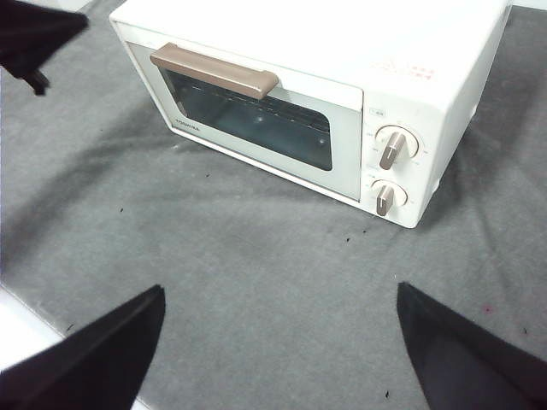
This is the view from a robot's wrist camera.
- How far must you still advance to be level with the oven at [316, 95]? Give it in millimeters.
- Roughly 244 millimetres.
- Which direction, left or right, aligns the end effector with the oven at [316, 95]?
- Right.
- To point directly at the oven at [316, 95], which way does the arm need to shift in the wrist camera view, upward or downward?
- Up.
